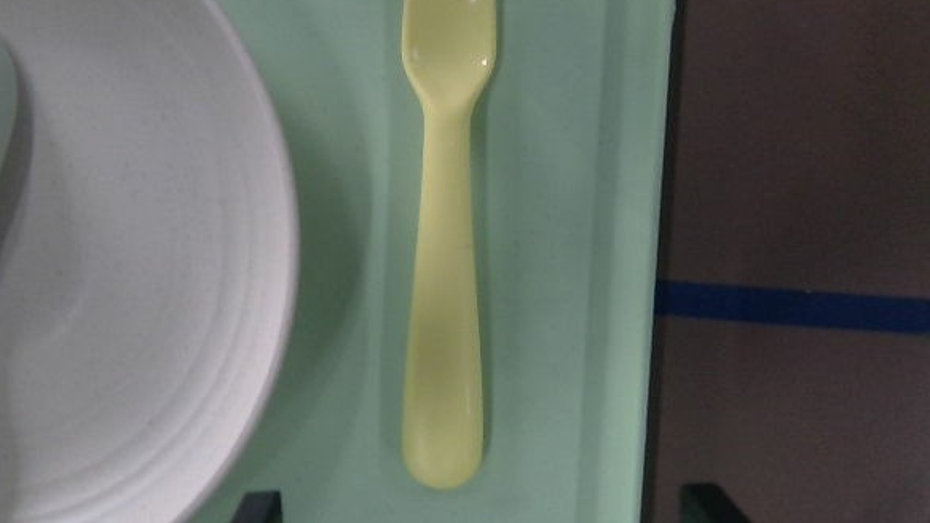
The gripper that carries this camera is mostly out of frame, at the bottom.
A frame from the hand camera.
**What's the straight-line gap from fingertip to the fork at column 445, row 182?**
approx. 8.8 cm

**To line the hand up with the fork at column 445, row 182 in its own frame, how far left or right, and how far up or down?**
0.6 cm to the left, then 7.0 cm up

